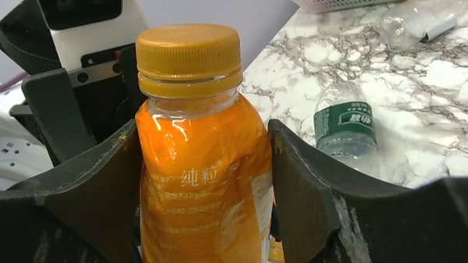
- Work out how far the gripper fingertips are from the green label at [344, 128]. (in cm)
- 27.7 centimetres
